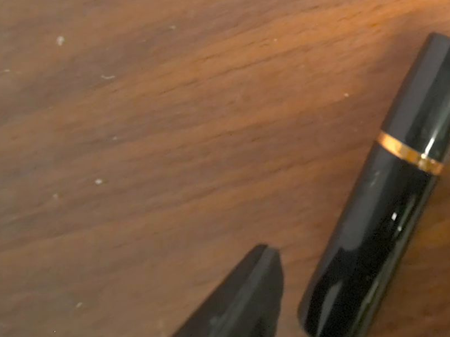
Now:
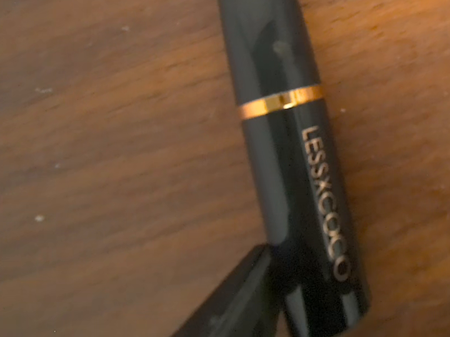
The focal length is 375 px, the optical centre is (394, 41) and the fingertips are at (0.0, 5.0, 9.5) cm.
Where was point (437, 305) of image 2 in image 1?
[425, 268]
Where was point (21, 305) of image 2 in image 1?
[81, 252]
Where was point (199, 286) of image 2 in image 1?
[222, 242]
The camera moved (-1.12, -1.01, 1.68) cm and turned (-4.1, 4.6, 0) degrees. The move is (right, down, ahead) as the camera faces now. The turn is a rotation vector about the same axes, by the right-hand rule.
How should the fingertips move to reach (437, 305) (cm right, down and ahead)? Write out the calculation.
In image 1: (425, 268)
Lens distortion: small
Without the rotation = (425, 268) rotated by (4.1, -4.6, 0) degrees = (394, 232)
Shift in y = 232 - 305 = -73 px
Pixels from centre = 232 - 41 = 191 px
Depth = (focal length × move down - pixels from centre × move ahead) / shift = (375 × (-1.01) - 191 × 1.68) / (-73) = (-378.75 - 320.88) / (-73) = -699.63 / (-73) = 9.6 cm
Right of the camera ≈ 1.1 cm
Down from the camera ≈ 6.3 cm
Offset = (right, down, depth) - fingertips = (1.1, 6.3, 9.6) - (0.0, 5.0, 9.5) = (1.1, 1.3, 0.1) cm
Would the fingertips close on that exact spot? maybe
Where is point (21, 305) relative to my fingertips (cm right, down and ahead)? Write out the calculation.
In image 1: (81, 252)
Lens distortion: small
Without the rotation = (81, 252) rotated by (4.1, -4.6, 0) degrees = (40, 232)
Shift in y = 232 - 305 = -73 px
Pixels from centre = 232 - 41 = 191 px
Depth = (focal length × move down - pixels from centre × move ahead) / shift = (375 × (-1.01) - 191 × 1.68) / (-73) = (-378.75 - 320.88) / (-73) = -699.63 / (-73) = 9.6 cm
Right of the camera ≈ -9.6 cm
Down from the camera ≈ 6.3 cm
Offset = (right, down, depth) - fingertips = (-9.6, 6.3, 9.6) - (0.0, 5.0, 9.5) = (-9.6, 1.3, 0.1) cm
Would the fingertips close on that exact spot? no
